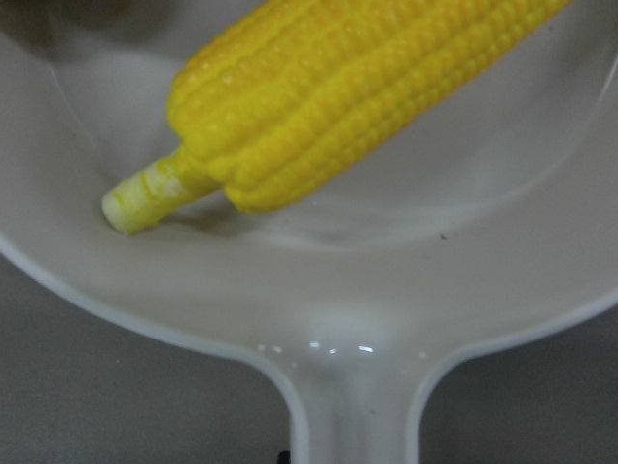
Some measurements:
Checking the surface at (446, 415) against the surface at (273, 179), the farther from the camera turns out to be the surface at (446, 415).
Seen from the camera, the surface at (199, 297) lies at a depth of 0.14 m.
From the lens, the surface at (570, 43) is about 0.17 m away.
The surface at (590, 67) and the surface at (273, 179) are 0.13 m apart.
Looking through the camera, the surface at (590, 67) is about 0.17 m away.
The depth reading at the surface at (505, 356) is 0.18 m.
